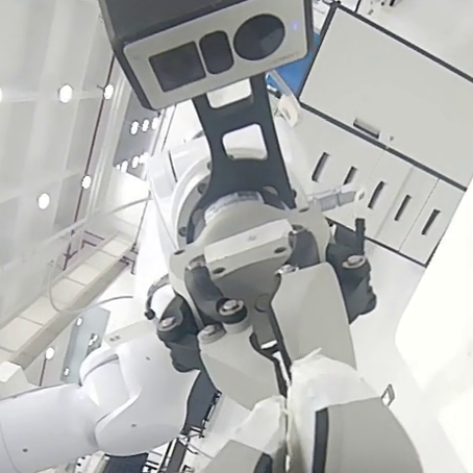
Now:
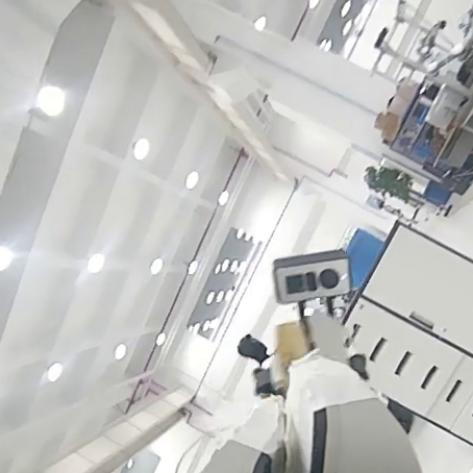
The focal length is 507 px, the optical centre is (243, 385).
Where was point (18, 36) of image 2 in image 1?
out of view
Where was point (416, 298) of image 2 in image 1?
[360, 103]
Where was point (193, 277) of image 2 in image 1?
[111, 104]
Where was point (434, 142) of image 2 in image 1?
out of view
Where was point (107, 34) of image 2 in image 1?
out of view
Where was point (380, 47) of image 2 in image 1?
out of view
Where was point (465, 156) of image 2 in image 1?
out of view
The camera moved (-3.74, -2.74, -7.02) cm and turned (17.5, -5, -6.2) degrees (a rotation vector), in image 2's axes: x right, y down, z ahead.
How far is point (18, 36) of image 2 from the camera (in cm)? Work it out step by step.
In image 1: out of view, so can't triangulate
Depth ≈ 359.2 cm
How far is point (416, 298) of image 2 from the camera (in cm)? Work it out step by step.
In image 1: (360, 103)
Lens distortion: small
Corrected for the turn = (360, 103) rotated by (-17.5, 5, 6.2) degrees = (412, 291)
Disparity in y = 291 − 298 = -7 px, too small to triangulate
Depth ≈ 212.1 cm
